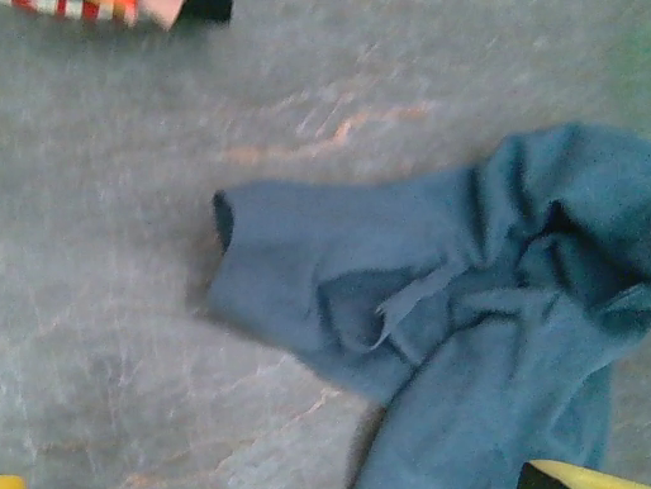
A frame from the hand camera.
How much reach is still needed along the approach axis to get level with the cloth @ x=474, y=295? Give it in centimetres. 24.0
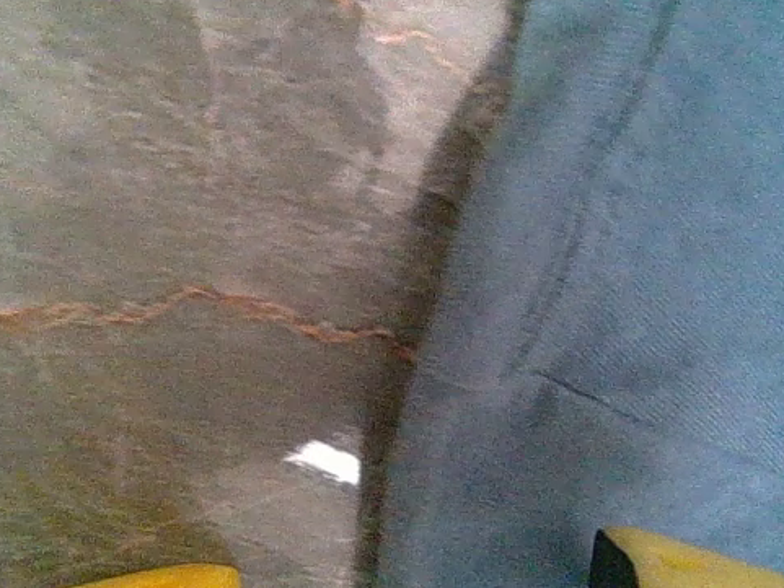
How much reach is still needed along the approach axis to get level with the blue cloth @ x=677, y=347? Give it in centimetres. 1.2
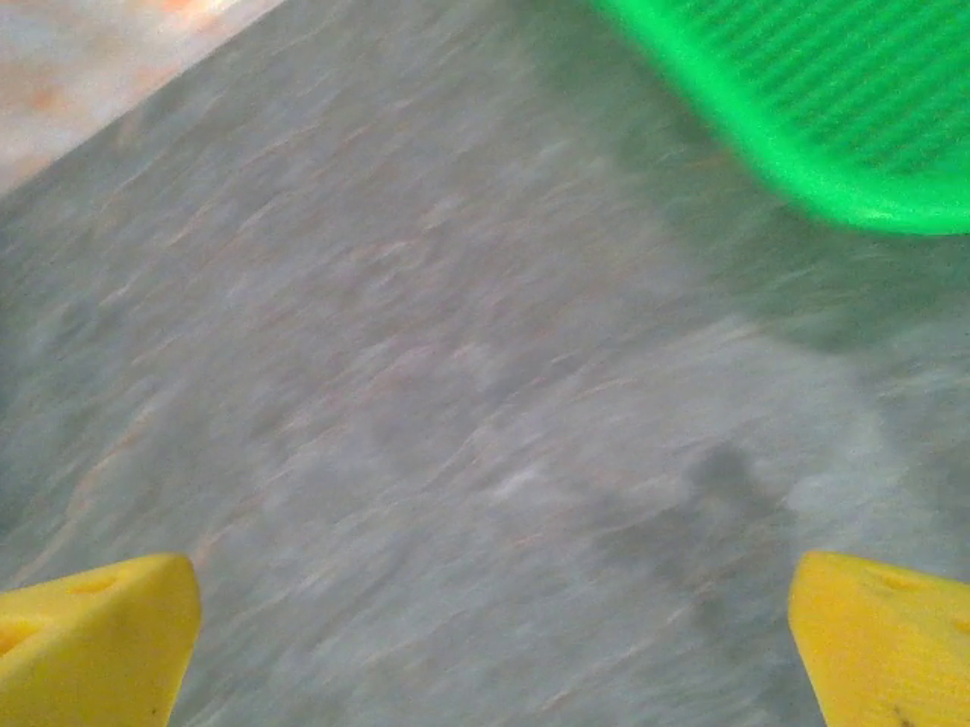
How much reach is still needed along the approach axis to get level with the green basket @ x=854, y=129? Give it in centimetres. 13.1
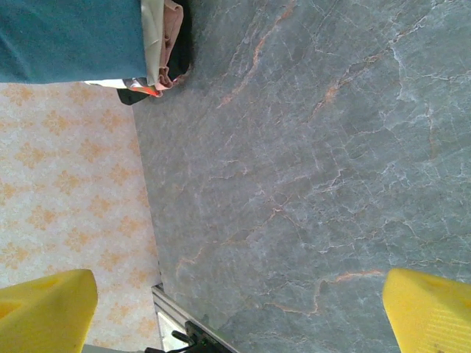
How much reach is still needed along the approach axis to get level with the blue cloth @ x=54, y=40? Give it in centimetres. 27.2
